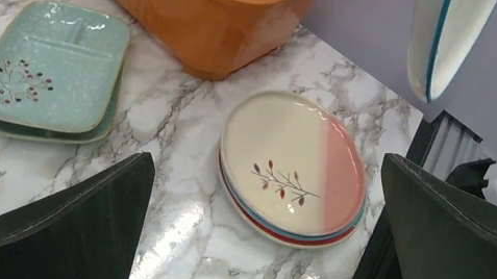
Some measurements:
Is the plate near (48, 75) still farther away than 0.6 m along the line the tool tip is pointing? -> nope
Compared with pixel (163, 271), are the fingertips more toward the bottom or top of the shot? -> The fingertips are closer to the top edge than pixel (163, 271).
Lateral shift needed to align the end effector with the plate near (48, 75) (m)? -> 0.275 m to the left, more or less.
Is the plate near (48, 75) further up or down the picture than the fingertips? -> The plate near (48, 75) is further up in the picture.
